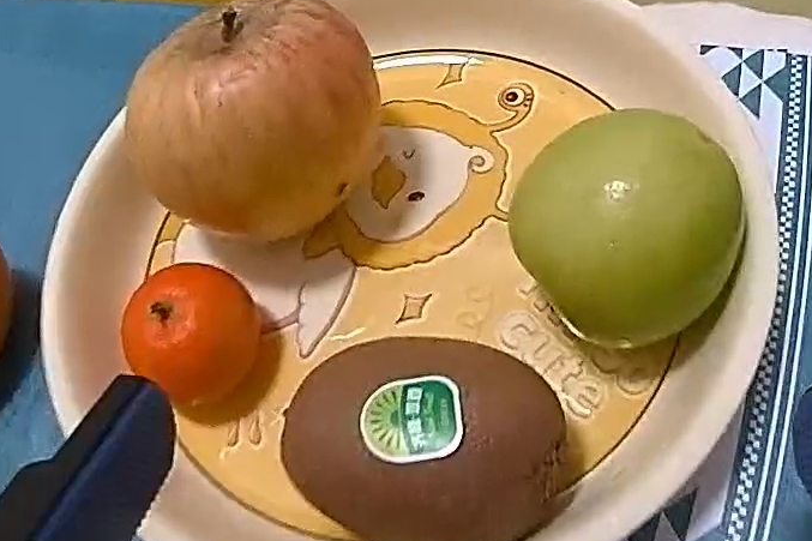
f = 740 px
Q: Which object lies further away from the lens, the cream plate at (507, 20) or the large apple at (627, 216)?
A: The cream plate.
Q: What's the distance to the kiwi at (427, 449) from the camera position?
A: ~13.7 cm.
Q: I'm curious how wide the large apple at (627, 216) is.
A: ~5.2 cm.
